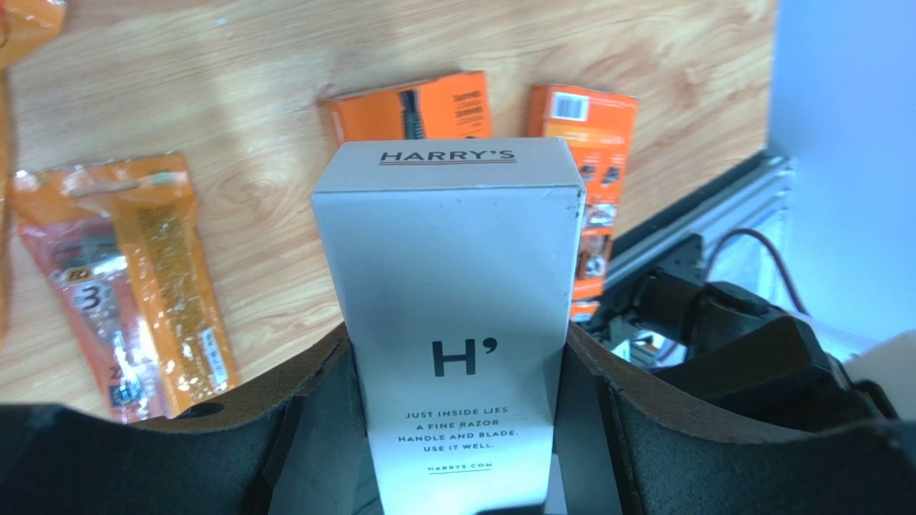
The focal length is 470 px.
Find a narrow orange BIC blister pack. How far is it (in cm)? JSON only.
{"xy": [106, 215], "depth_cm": 22.5}
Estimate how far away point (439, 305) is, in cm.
10.9
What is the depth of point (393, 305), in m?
0.108
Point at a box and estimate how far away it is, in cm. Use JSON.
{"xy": [449, 213], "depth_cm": 9.5}
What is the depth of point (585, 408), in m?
0.099
